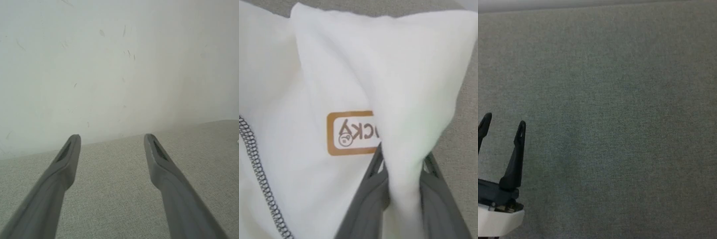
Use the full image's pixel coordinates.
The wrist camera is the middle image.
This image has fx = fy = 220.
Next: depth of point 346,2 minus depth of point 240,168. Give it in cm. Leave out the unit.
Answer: 8.6
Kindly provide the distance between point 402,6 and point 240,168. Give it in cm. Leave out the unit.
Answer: 24.3
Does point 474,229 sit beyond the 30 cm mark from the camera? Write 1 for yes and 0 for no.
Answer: 0
